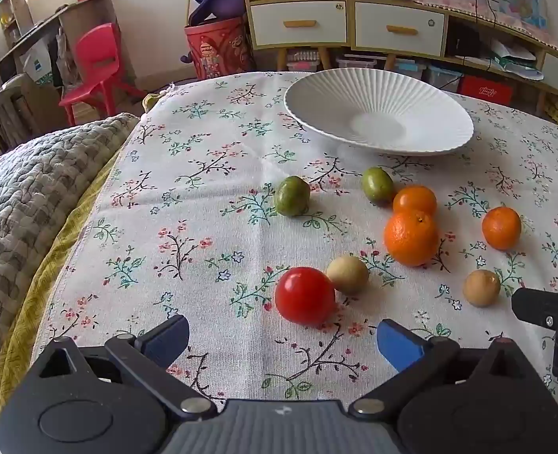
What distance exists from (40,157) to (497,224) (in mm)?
488

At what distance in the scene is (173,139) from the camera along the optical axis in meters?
0.332

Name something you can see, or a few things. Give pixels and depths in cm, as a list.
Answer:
- white plate [379, 112]: 32.7 cm
- floral tablecloth [198, 203]: 25.5 cm
- red tomato [305, 296]: 15.8 cm
- pale brown fruit [348, 275]: 17.7 cm

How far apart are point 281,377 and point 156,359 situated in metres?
0.078

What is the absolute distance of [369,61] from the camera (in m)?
1.043

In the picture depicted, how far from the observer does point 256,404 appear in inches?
2.30

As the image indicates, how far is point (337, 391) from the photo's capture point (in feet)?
0.470

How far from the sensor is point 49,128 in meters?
1.363

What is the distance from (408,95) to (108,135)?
408mm

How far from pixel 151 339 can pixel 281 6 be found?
45.73 inches

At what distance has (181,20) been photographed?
113.3 centimetres

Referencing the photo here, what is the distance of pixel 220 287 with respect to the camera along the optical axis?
0.651 ft

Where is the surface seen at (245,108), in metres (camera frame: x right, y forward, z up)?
(-0.044, 0.367, 0.158)

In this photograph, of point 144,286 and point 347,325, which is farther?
point 144,286

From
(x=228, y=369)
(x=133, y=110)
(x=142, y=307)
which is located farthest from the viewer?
(x=133, y=110)

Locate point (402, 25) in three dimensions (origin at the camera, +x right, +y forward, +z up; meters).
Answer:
(0.454, 0.847, 0.774)

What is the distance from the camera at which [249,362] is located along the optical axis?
0.522 ft
